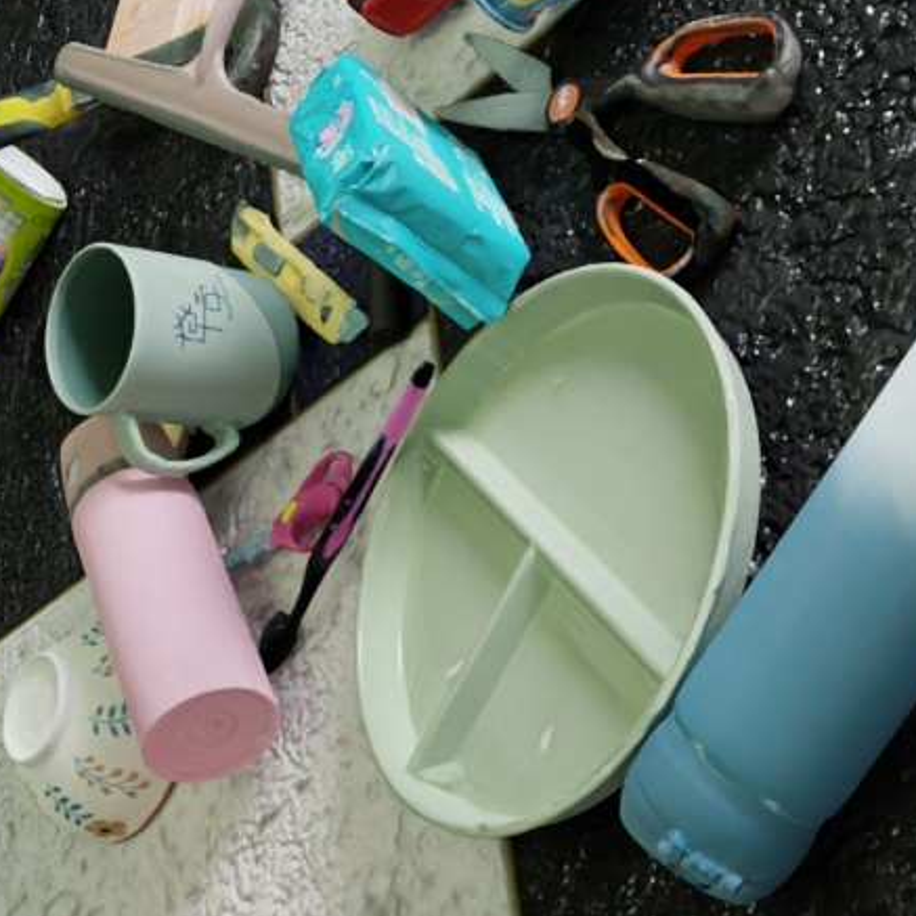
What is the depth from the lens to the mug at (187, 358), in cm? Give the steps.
Edges: (45, 358), (297, 358)
Physical size across the line of sight ≈ 12.5 cm
Size in the image = 297 − 45 = 252 px
Focal length ≈ 1920 px
Distance from the camera = focal length × physical size / size in the image = 1920 × 12.5 / 252 = 95.2 cm
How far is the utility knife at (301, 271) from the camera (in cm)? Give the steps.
Edges: (233, 218), (356, 338)
Physical size across the line of sight ≈ 8.9 cm
Size in the image = √((356 − 233)² + (338 − 218)²) = 172 px
Distance from the camera = focal length × physical size / size in the image = 1920 × 8.9 / 172 = 99.3 cm
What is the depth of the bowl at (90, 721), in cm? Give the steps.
Edges: (36, 652), (121, 840)
Physical size across the line of sight ≈ 10.4 cm
Size in the image = √((121 − 36)² + (840 − 652)²) = 206 px
Distance from the camera = focal length × physical size / size in the image = 1920 × 10.4 / 206 = 96.9 cm
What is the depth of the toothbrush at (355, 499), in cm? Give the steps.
Edges: (424, 362), (265, 670)
Physical size across the line of sight ≈ 15.6 cm
Size in the image = √((424 − 265)² + (670 − 362)²) = 347 px
Distance from the camera = focal length × physical size / size in the image = 1920 × 15.6 / 347 = 86.3 cm
